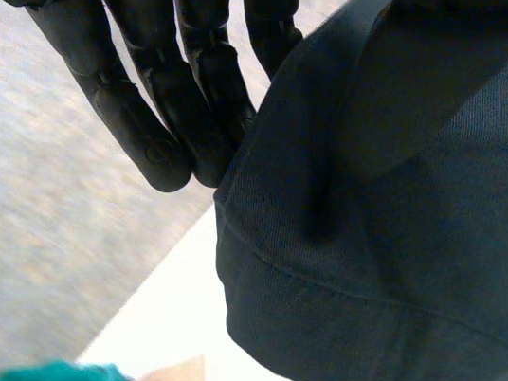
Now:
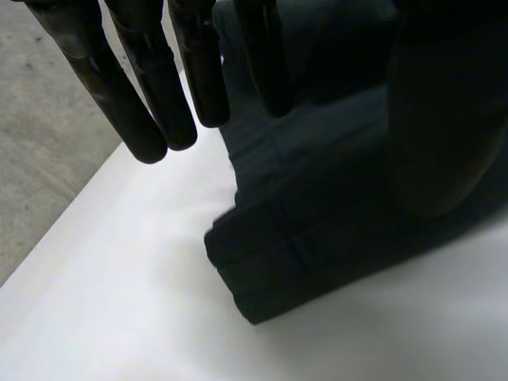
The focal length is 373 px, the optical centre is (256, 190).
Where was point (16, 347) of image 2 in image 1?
[211, 294]
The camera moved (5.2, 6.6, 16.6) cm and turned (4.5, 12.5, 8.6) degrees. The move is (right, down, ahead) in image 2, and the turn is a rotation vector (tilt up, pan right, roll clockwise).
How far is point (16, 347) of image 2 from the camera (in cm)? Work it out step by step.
Same point in image 1: (211, 294)
Lens distortion: small
With the camera's turn undone = (211, 294) rotated by (-4.5, -12.5, -8.6) degrees = (143, 345)
Parallax in x = 143 - 16 = 127 px
Pixels from centre = 143 - 256 = -113 px
Depth = (focal length · move right - pixels from centre · move ahead) / parallax = (373 · 5.2 - (-113) · 16.6) / 127 = (1939.6 - (-1875.8)) / 127 = 3815.4 / 127 = 30.0 cm
